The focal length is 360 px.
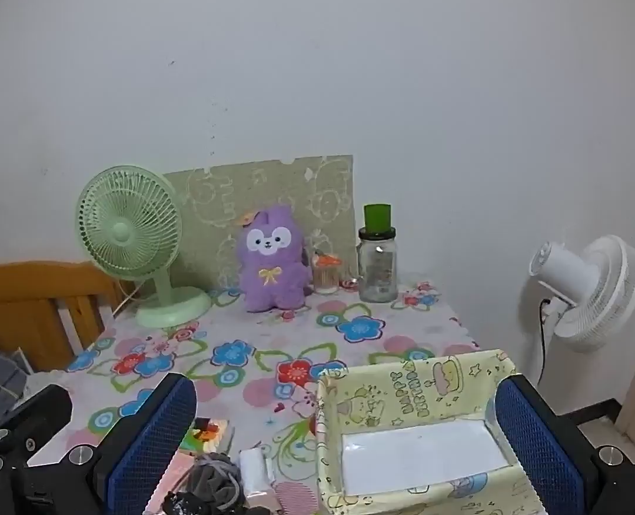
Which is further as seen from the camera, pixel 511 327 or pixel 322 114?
pixel 511 327

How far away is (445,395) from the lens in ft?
1.137

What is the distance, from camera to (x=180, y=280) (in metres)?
0.850

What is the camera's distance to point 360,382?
1.128 feet

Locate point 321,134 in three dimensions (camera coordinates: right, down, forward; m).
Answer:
(0.005, -0.265, 0.753)

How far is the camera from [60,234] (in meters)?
0.804

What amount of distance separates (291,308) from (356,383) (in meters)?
0.382

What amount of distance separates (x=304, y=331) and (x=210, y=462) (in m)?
0.342

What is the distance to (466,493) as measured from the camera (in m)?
0.198

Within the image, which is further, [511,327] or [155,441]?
[511,327]

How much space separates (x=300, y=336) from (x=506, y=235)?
1.879 ft

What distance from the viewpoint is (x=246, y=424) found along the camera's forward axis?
410mm

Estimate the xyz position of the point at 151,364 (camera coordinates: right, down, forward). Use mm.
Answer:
(-283, 176, 548)

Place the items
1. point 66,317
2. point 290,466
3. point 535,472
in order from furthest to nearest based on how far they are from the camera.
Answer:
point 66,317 > point 290,466 > point 535,472

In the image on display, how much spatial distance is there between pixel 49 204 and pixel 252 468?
88.2 cm

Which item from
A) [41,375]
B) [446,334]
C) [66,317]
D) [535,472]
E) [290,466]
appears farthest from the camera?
[66,317]

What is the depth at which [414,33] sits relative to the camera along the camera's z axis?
0.676m

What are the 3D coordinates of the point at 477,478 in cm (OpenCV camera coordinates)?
(10.7, 15.1, 19.6)

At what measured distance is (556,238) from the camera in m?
0.814

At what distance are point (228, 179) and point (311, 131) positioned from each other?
0.212m

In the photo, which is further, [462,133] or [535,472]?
[462,133]

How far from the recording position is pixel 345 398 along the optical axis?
0.350 metres

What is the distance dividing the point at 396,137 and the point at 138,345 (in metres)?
0.679
